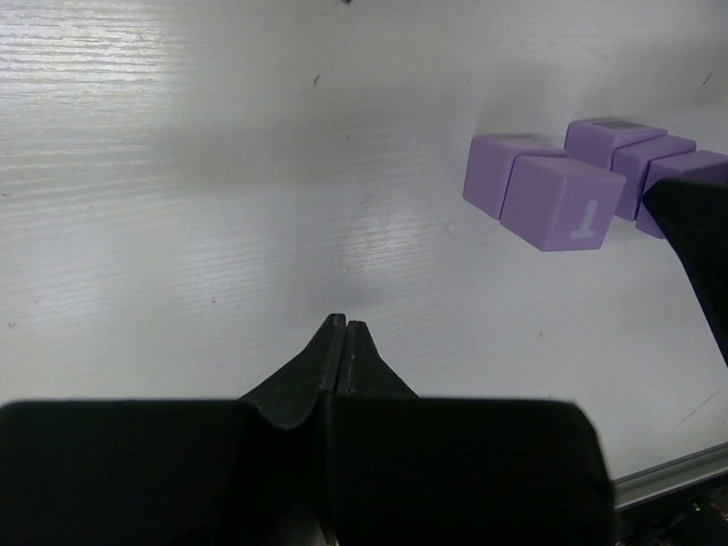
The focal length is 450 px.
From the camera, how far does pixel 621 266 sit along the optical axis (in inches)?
10.75

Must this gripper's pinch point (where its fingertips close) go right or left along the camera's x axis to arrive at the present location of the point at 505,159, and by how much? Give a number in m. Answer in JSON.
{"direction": "right", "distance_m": 0.064}

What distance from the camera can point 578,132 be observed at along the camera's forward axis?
0.209 metres

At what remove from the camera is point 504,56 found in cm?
18.9

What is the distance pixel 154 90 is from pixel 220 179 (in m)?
0.038

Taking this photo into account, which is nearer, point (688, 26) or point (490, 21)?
point (490, 21)

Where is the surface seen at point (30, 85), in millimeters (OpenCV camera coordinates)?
(-110, -63, 145)

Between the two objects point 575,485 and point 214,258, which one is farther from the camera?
point 214,258

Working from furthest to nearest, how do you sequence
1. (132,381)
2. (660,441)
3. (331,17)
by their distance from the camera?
(660,441) → (132,381) → (331,17)

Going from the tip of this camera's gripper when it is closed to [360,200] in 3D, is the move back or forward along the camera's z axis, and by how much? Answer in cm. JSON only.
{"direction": "forward", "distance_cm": 5.1}

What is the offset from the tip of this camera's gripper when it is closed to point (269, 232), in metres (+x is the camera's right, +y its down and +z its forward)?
(-0.035, -0.036, 0.045)

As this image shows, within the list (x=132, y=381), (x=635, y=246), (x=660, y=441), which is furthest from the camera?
(x=660, y=441)

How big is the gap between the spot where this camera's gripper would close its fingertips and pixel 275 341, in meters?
0.083

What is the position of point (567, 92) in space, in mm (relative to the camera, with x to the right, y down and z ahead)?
(94, -86, 206)

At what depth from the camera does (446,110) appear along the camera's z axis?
0.192 m

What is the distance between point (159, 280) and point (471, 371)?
18.5cm

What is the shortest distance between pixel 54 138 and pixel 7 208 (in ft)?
0.105

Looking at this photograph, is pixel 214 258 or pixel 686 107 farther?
pixel 686 107

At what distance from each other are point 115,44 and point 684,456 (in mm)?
546

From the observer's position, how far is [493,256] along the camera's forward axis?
0.783 feet

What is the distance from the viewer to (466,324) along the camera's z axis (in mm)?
257

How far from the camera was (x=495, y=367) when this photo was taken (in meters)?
0.282

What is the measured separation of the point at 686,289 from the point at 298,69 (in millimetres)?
295

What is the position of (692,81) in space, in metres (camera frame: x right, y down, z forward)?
(0.167, -0.099, 0.224)

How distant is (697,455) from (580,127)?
40.8 centimetres

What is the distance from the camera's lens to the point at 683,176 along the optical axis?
16.7 cm

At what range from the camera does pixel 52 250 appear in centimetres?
17.1
